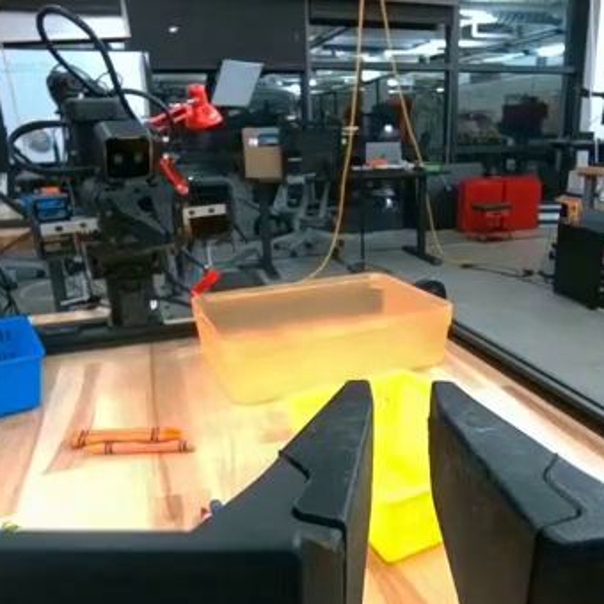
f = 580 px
**by how far is the yellow bin at (404, 517) above or below the gripper axis in the wrist cam image
I need it in m.**
0.169 meters down

**Distance the end effector must still advance to draw level with the yellow bin at (404, 517)? I need it in m.**
~0.176 meters

